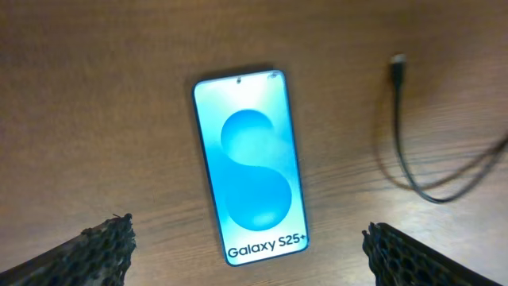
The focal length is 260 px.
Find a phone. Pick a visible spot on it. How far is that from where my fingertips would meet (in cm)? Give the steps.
Where the fingertips would meet: pixel (251, 234), depth ≈ 9.5 cm
Phone: pixel (240, 102), depth ≈ 20.8 cm
Forward = object depth - fingertip depth = 20.8 - 9.5 = 11.3 cm
Right of the fingertips ≈ -1.0 cm
Down from the fingertips ≈ -6.7 cm
Total distance = √(forward² + right² + down²) = √(11.3² + (-1.0)² + (-6.7)²) = 13.2 cm
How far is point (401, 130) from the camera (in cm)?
23.9
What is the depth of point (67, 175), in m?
0.204
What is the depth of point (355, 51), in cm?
22.5
